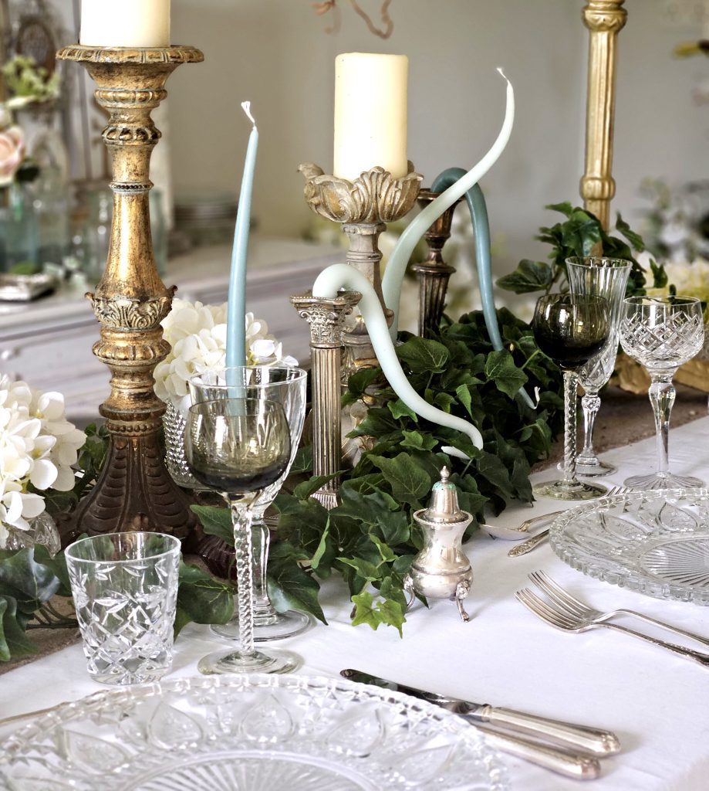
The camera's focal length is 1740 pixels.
(1) How wide should I open the fingers to get around the crystal wine glass at column 239, row 479? Use meters.
Solution: ~0.053 m.
(2) How long is the gold pillar candlestick at column 133, row 302 at its longest point? Use meters.
Solution: ~0.338 m.
(3) Tell me how long the crystal wine glass at column 239, row 479 is, end to end. Use meters.
Solution: ~0.169 m.
(4) Please tell me how long the crystal tumbler is. Use meters.
Solution: ~0.092 m.
(5) Confirm or deny: the crystal tumbler is wider than 0.1 m. Reply YES or NO.
Solution: NO.
(6) Judging from the image, how far is the crystal tumbler at column 125, row 603 from the crystal wine glass at column 239, row 479? Use meters.
Solution: ~0.104 m.
